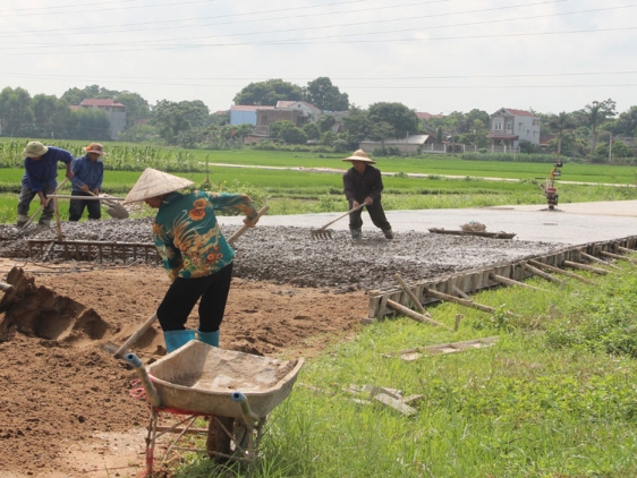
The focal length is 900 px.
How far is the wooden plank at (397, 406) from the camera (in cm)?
528.9
